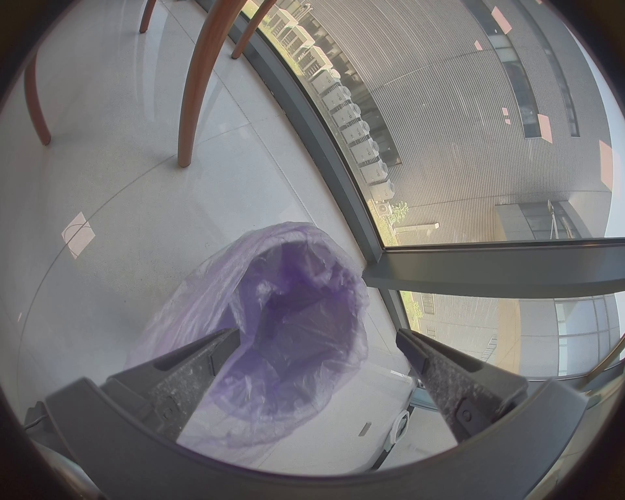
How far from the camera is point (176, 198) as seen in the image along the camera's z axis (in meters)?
0.263

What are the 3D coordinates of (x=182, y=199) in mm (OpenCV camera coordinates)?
(-255, -101, 270)

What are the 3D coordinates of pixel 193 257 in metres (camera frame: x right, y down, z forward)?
(-0.234, 0.012, 0.287)

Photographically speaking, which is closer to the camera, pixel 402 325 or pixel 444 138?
pixel 444 138

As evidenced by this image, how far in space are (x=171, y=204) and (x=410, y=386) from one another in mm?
2442

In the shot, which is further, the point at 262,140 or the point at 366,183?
the point at 366,183

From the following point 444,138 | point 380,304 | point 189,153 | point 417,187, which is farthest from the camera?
point 380,304

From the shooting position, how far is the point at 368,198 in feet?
1.937

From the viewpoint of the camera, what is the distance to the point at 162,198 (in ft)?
0.798

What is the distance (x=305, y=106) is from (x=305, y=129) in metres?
0.081

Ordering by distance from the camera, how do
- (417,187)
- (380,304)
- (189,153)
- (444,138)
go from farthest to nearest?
(380,304) > (417,187) > (444,138) > (189,153)

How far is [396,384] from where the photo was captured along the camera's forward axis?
106.0cm

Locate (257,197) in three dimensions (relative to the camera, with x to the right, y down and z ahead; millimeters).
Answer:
(-131, -127, 381)

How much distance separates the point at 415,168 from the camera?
43.0cm

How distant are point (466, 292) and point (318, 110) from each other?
2.390ft

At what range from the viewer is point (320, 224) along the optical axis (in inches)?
20.52

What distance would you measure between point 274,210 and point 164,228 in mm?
249

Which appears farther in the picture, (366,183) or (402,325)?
(402,325)

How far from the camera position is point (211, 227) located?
31.1 centimetres

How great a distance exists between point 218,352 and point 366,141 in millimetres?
594

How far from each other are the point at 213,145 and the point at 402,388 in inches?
82.77

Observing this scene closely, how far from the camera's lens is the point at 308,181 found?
1.595 ft

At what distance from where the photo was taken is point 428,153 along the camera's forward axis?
0.380 metres
